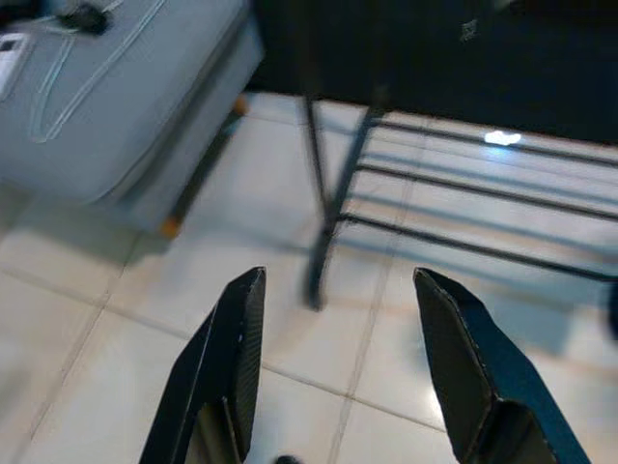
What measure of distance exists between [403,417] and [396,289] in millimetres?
218

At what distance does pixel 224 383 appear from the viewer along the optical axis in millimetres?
71

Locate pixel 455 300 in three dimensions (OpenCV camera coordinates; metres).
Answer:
(0.033, 0.017, 0.089)

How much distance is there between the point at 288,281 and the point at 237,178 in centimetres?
28.4

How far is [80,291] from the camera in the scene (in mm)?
838

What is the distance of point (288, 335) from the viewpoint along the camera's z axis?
2.394ft

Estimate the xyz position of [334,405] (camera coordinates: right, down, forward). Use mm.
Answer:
(43, 304, 667)

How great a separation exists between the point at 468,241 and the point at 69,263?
85.6cm

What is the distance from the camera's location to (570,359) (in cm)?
64.5

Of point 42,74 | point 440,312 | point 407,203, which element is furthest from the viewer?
point 407,203

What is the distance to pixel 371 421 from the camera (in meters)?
0.649

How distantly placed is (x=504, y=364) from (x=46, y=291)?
3.258ft

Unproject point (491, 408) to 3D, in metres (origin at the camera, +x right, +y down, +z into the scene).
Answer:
(0.032, 0.032, 0.069)

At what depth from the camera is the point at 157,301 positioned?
80.6 centimetres

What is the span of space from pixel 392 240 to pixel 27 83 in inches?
26.18

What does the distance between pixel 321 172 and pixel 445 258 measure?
312 millimetres

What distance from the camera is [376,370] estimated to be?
682 millimetres

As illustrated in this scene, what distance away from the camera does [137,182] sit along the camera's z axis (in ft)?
2.147

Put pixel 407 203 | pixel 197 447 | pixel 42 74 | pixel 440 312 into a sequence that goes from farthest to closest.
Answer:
pixel 407 203
pixel 42 74
pixel 440 312
pixel 197 447

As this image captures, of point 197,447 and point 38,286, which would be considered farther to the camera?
point 38,286

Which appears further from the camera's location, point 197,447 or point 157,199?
point 157,199

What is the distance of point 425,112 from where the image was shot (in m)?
0.909

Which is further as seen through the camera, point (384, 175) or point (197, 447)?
point (384, 175)
